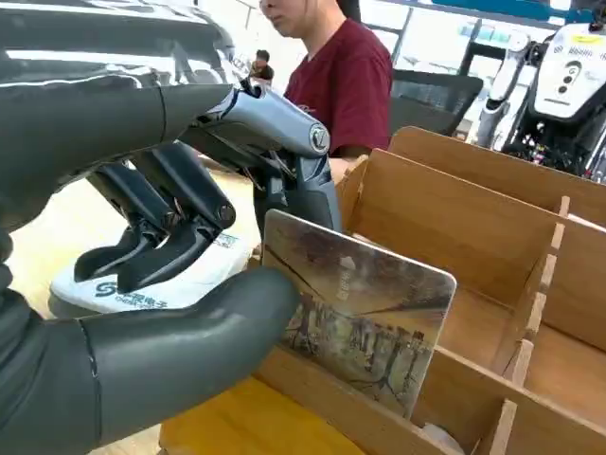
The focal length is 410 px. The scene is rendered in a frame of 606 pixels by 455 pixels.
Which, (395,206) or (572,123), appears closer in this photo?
(395,206)

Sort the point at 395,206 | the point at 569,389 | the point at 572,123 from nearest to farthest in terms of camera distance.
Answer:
the point at 569,389 < the point at 395,206 < the point at 572,123

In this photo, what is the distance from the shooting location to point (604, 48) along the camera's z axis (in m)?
1.48

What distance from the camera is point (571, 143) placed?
1.68m

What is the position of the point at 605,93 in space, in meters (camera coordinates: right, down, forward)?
(1.128, -0.501, 1.520)

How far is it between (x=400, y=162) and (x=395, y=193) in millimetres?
17

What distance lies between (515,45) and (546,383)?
1999 mm

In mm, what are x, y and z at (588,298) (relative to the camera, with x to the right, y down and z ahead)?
(127, 31, 181)

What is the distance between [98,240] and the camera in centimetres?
29.3

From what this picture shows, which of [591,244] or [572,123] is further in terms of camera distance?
[572,123]

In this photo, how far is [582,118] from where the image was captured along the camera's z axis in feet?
5.19

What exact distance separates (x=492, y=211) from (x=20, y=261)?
27.0 cm

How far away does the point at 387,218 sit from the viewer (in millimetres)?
225

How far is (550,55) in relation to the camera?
1.61 m

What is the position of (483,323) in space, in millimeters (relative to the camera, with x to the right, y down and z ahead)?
(83, 44, 187)

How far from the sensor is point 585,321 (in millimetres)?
183

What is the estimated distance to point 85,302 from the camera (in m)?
0.19

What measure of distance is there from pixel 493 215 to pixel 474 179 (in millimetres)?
32

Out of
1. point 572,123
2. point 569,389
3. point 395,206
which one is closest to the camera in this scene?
point 569,389

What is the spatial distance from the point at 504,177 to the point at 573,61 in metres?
1.74

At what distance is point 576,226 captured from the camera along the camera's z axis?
0.580ft

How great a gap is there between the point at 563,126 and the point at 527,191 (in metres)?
1.75

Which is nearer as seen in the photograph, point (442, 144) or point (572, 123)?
point (442, 144)
